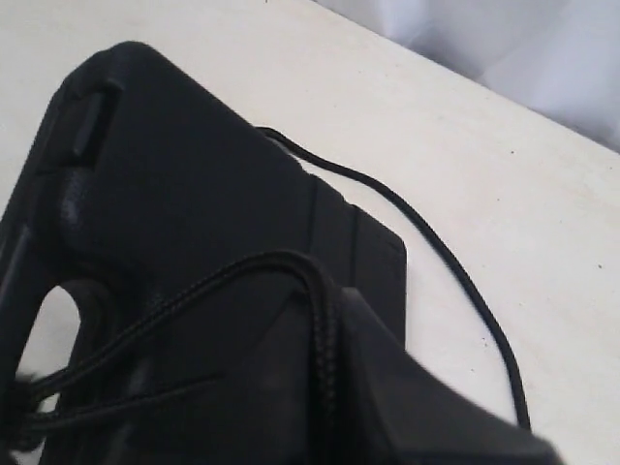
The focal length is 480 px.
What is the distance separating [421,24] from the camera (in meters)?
0.409

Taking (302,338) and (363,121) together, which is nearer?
(302,338)

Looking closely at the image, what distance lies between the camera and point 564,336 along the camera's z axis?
309 millimetres

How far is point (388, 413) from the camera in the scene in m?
0.063

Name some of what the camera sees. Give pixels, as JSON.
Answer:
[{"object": "case", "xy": [195, 195]}, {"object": "black cord", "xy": [320, 292]}]

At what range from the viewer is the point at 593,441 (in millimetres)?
283

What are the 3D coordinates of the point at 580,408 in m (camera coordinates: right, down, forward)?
(0.164, 0.118, 0.291)

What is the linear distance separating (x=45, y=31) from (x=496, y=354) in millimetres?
495

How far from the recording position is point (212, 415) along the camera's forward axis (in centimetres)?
6.2

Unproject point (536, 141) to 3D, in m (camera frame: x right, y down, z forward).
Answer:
(0.176, -0.055, 0.373)

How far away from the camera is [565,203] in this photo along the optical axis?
13.71 inches

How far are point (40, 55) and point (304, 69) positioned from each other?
0.845 ft

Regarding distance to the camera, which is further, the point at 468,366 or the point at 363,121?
the point at 363,121

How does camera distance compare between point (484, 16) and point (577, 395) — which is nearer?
point (577, 395)

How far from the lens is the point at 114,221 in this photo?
14.0cm

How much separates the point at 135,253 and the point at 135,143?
0.109 feet

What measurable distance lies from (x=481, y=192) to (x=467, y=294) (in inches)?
3.20

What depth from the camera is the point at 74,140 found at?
0.445ft
